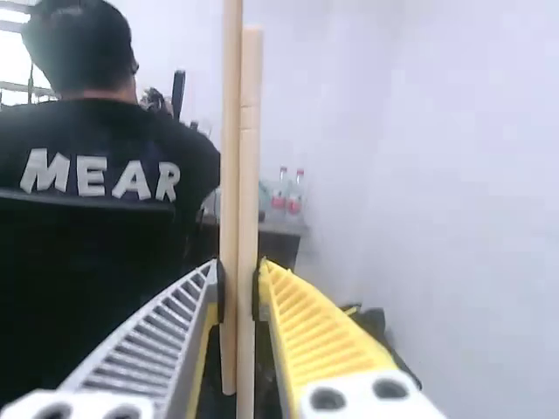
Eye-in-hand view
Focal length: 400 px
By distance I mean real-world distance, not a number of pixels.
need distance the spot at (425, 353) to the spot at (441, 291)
7.2 inches
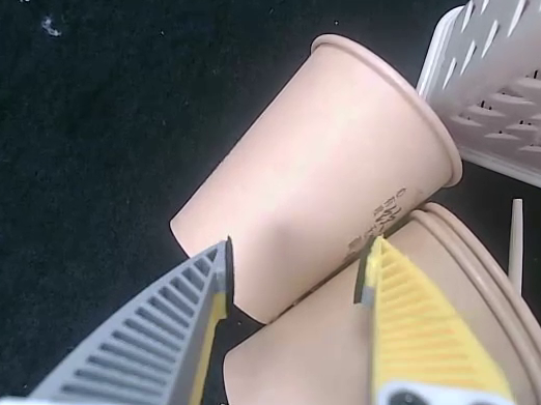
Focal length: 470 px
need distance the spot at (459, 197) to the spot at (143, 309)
6.5 inches
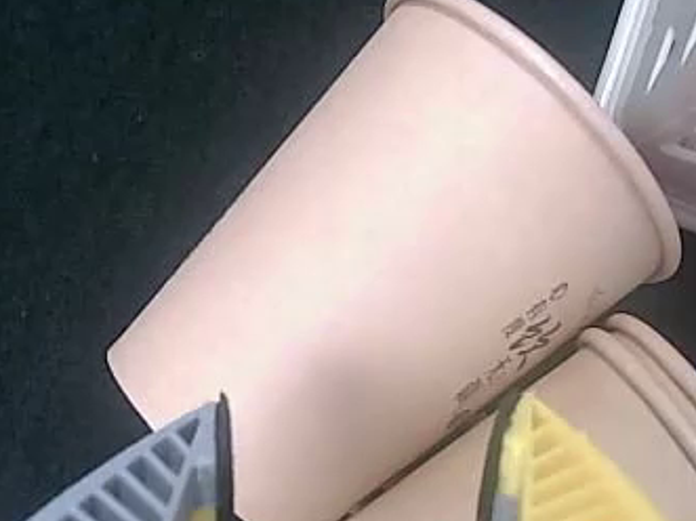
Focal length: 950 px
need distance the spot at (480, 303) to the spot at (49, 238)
4.1 inches
